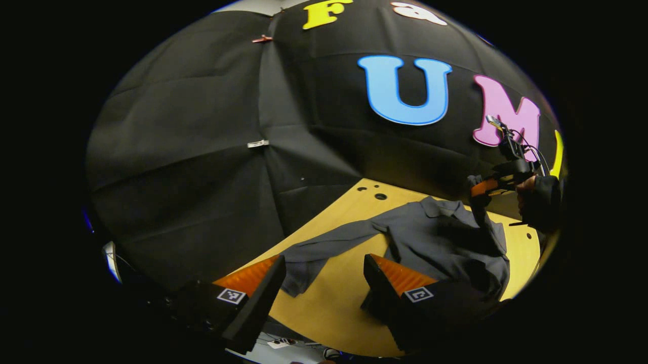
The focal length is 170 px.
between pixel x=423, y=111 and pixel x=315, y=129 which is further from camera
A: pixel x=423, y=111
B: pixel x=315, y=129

B

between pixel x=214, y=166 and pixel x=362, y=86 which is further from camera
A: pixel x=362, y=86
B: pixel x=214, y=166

B

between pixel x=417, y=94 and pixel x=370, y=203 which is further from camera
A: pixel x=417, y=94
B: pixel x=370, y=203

B

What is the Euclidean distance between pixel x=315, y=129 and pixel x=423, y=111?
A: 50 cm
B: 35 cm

A

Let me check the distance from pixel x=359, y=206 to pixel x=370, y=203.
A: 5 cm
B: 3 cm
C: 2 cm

A

